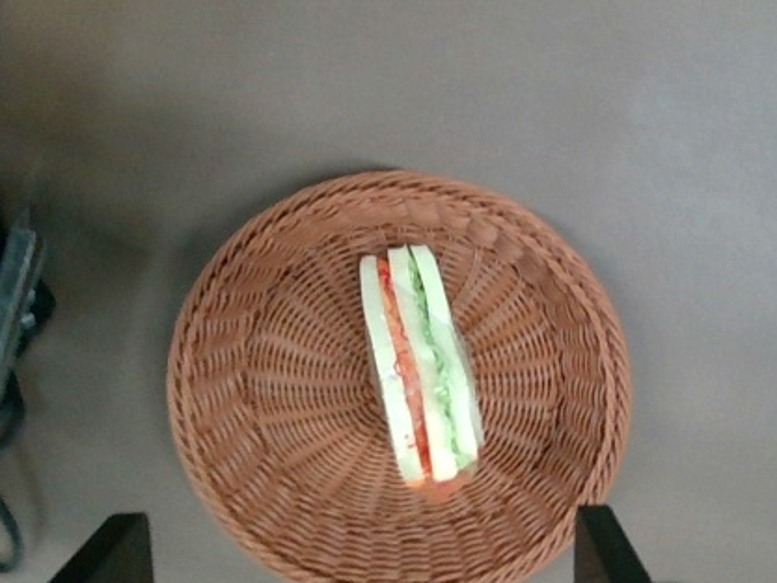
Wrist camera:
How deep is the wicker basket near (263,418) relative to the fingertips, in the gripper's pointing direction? 32.5 centimeters.
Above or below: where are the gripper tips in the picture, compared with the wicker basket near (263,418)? Below.
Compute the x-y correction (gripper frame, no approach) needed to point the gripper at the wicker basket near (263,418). Left 12.4 centimeters; down 10.0 centimeters.
